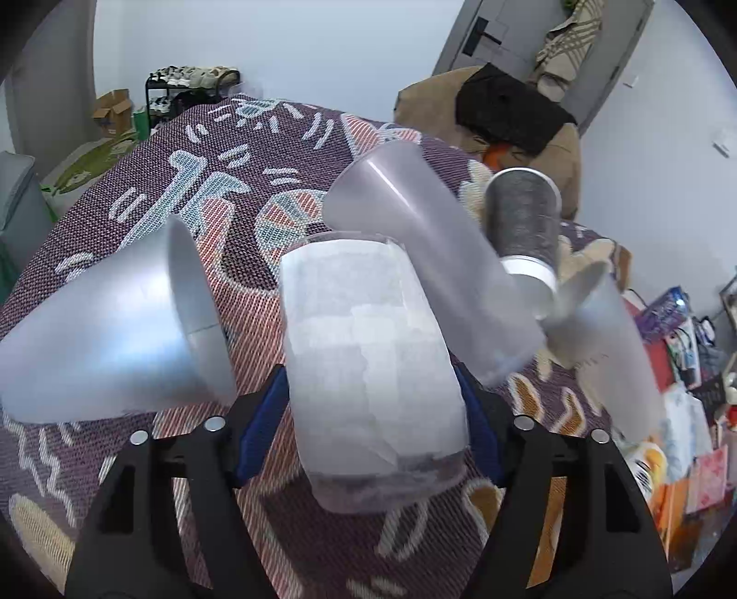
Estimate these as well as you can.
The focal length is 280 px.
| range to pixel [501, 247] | 0.201 meters |
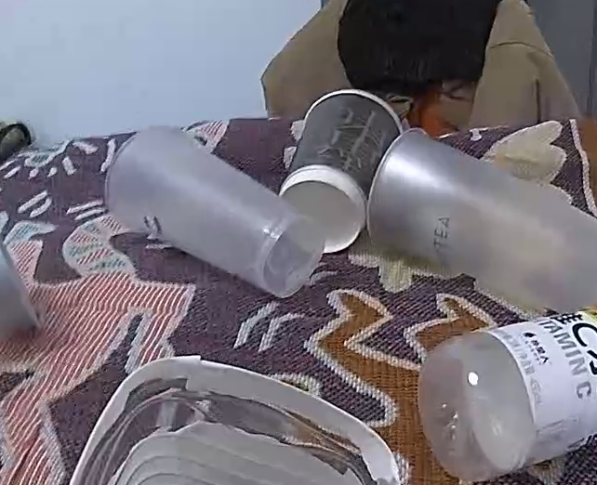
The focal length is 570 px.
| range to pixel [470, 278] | 0.381 meters |
